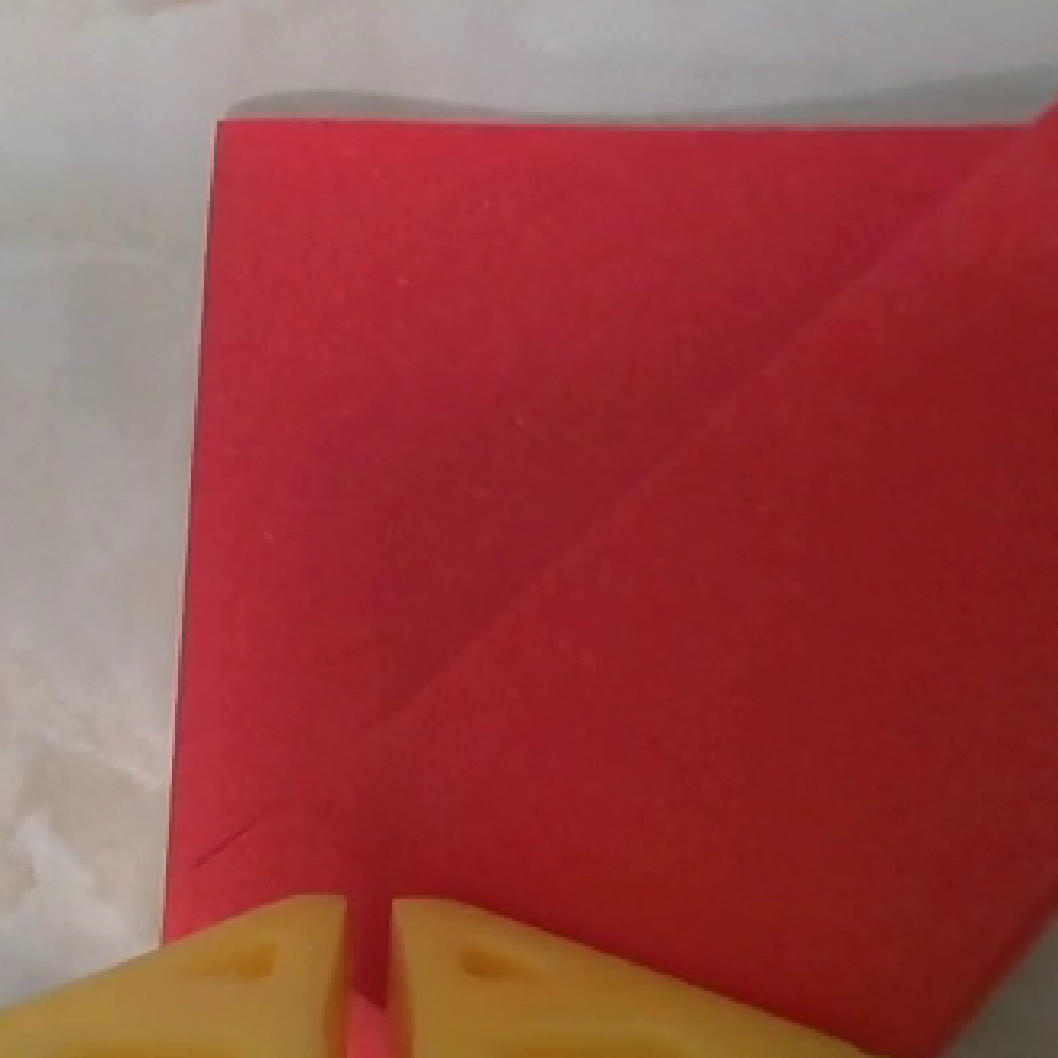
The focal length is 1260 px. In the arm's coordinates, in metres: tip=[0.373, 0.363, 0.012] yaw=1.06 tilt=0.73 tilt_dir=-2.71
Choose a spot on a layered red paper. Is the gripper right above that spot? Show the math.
Layered red paper: pixel (740, 540)
Where the gripper would land: (380, 955)
Error right in the image ~ 0.029 m
Error up in the image ~ 0.032 m
Image right, in the arm's axes = (cos(yaw), sin(yaw)) = (cos(1.06), sin(1.06)) = (0.489, 0.872)
Image up, in the arm's axes = (-sin(yaw), cos(yaw)) = (-0.872, 0.489)
Move = error right * image right + error up * image up = 0.029 * (0.489, 0.872) + 0.032 * (-0.872, 0.489) = (-0.014, 0.041) m
Goal = tip + move = (0.373, 0.363) + (-0.014, 0.041) = (0.359, 0.404) m
Length of the move = sqrt((-0.014)**2 + 0.041**2) = 0.043 m
Lined up (within 0.02 m)? 0.043 >= 0.02, so no
